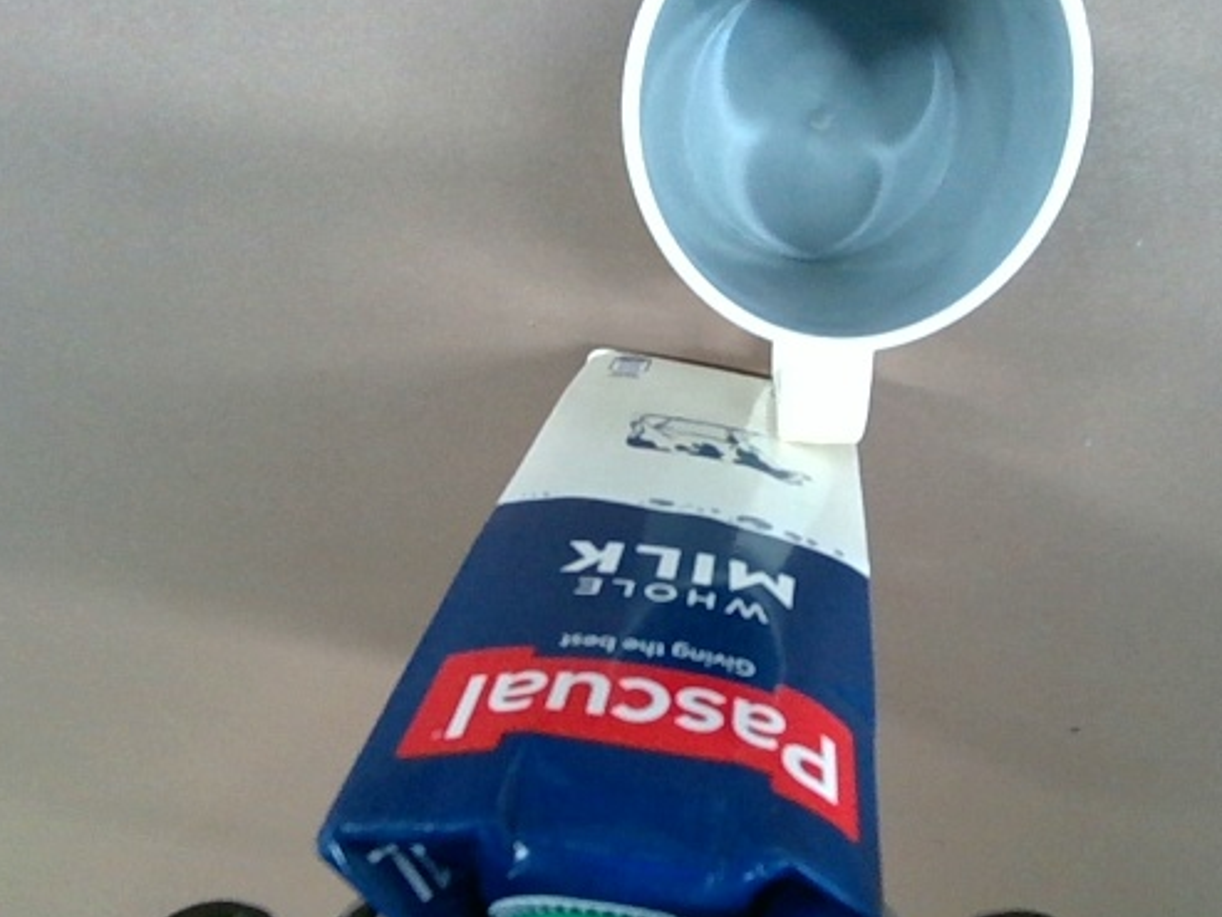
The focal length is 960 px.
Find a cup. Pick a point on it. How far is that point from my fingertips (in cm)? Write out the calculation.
Where the fingertips would meet: pixel (631, 879), depth ≈ 16.4 cm
Cup: pixel (858, 85), depth ≈ 24.4 cm
Ahead = object depth - fingertip depth = 24.4 - 16.4 = 8.0 cm
Right of the fingertips ≈ 5.3 cm
Down from the fingertips ≈ -17.2 cm
Straight-line distance = sqrt(ahead^2 + right^2 + down^2) = sqrt(8.0^2 + 5.3^2 + (-17.2)^2) = 19.7 cm
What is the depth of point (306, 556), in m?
0.309
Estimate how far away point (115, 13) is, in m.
0.252
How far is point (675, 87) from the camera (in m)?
0.220
